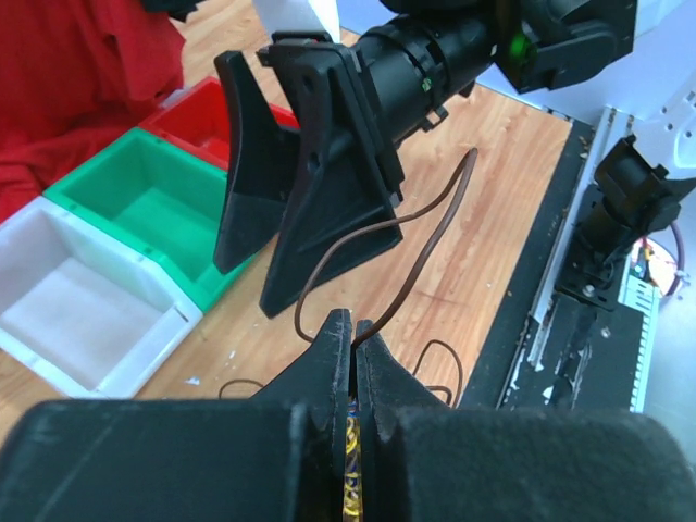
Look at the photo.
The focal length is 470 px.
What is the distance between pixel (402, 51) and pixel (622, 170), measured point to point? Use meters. Best guess: 0.352 m.
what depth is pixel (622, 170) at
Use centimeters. I'd estimate 47.9 cm.
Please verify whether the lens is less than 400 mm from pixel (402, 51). yep
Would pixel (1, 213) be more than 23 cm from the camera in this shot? yep
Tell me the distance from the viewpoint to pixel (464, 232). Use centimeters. About 57.3 cm from the camera.
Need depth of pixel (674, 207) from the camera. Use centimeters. Close to 46.3 cm.
